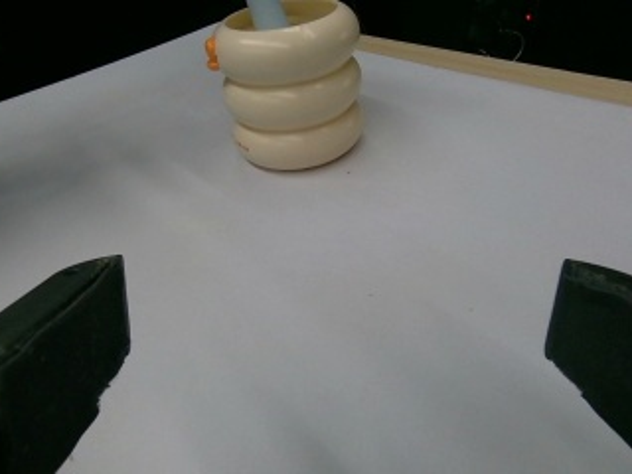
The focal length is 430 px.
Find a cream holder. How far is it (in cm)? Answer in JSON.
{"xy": [289, 68], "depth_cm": 26.9}
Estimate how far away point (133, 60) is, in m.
0.600
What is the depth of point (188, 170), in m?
0.347
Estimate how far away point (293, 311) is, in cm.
22.4
